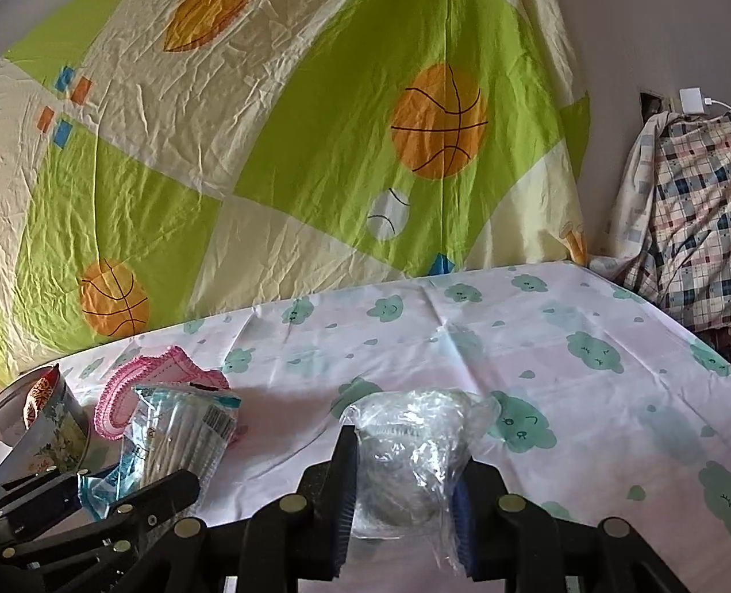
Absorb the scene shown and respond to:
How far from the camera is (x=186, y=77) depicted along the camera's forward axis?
0.36 m

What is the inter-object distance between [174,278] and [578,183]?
60.5 cm

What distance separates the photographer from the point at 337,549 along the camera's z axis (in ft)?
0.20

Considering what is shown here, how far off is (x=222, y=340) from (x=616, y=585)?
444 millimetres

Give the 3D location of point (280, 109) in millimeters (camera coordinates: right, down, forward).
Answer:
(-111, -239, 394)

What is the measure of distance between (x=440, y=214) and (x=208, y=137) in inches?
12.96

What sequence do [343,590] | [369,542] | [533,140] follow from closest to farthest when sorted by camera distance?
1. [343,590]
2. [369,542]
3. [533,140]

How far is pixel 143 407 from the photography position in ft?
0.52

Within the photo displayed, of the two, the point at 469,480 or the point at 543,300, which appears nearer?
the point at 469,480

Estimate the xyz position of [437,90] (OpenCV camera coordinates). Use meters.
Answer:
(0.085, -0.273, 0.399)

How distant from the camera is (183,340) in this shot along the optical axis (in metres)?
0.44

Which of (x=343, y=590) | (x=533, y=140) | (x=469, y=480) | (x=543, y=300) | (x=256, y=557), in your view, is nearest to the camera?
(x=256, y=557)

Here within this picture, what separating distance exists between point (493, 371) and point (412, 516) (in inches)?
7.71

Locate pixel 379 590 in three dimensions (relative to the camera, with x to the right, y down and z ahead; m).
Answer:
(0.003, 0.132, 0.119)

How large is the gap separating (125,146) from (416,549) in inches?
21.68

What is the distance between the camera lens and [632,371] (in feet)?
0.73

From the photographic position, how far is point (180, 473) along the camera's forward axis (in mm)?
131

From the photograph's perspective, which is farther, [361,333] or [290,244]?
[290,244]

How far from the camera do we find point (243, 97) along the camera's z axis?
1.250 feet

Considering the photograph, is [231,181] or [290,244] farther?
[290,244]

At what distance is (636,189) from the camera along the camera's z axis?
400mm

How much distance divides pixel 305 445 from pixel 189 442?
3.59 inches

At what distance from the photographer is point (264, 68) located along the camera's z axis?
0.37 meters
